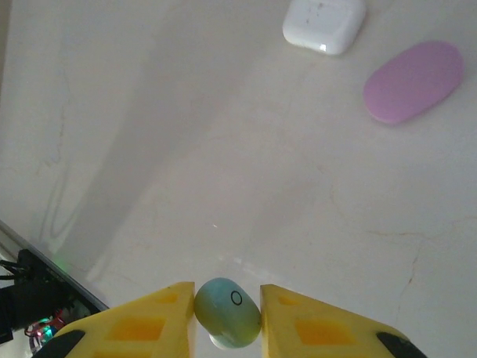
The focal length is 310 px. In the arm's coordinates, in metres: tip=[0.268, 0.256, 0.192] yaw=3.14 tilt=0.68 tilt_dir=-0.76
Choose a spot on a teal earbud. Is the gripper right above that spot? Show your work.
Teal earbud: pixel (229, 312)
Spot straight below the gripper: (229, 298)
Gap right in the picture ≈ 0.006 m
Gap up in the picture ≈ 0.000 m
Picture right, in the arm's axes = (cos(yaw), sin(yaw)) = (cos(3.14), sin(3.14)) = (-1.000, 0.002)
Picture up, in the arm's axes = (-sin(yaw), cos(yaw)) = (-0.002, -1.000)
Move = gap right · picture right + gap up · picture up = 0.006 · (-1.000, 0.002) + 0.000 · (-0.002, -1.000) = (-0.006, 0.000) m
New position = tip + move = (0.268, 0.256) + (-0.006, 0.000) = (0.262, 0.256) m
Distance to move = √((-0.006)² + 0.000²) = 0.006 m
Lined up (within 0.02 m)? 0.006 < 0.02, so yes
